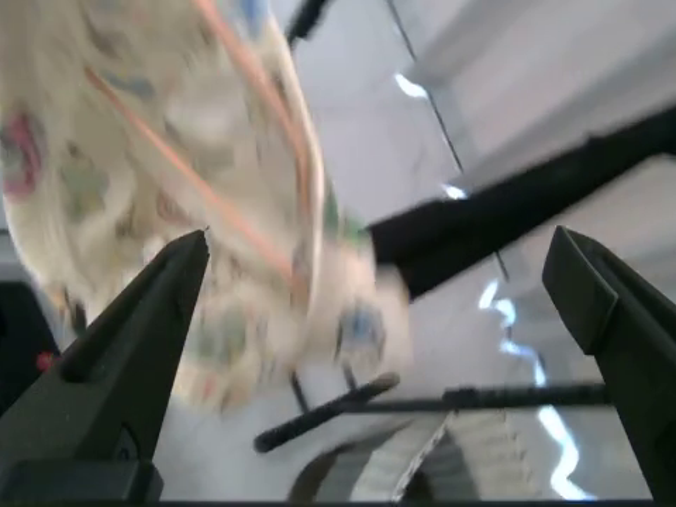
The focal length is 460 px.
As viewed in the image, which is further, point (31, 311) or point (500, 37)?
point (500, 37)

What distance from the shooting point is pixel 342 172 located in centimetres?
137.5

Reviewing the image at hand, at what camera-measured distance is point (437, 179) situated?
1534mm

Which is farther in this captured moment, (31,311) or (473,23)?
(473,23)

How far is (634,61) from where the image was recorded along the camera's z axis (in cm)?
100.5

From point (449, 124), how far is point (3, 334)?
136.5 centimetres

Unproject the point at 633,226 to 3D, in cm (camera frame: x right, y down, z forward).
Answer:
(73.5, -6.8, 111.3)

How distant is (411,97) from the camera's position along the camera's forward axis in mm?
1587

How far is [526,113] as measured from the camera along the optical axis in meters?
1.28

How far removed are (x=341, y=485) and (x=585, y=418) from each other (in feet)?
2.96

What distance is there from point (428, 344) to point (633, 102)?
801 millimetres

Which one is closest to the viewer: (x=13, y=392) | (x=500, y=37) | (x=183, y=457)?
(x=13, y=392)

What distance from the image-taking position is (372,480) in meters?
0.77

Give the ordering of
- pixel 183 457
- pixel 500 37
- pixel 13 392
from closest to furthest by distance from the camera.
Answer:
pixel 13 392
pixel 183 457
pixel 500 37

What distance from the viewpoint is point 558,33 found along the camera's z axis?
1136 millimetres

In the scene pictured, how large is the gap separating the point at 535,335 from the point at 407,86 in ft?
3.07

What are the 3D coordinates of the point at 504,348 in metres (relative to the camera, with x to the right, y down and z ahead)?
(0.531, 0.302, 1.433)

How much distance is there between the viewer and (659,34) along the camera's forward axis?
0.95m

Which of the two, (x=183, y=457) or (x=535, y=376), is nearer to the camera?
(x=183, y=457)

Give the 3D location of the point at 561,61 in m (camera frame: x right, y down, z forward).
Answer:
(0.575, -0.494, 1.153)

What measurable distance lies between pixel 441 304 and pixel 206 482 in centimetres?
80.9

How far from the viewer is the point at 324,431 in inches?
43.65

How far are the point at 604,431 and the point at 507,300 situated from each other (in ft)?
1.51
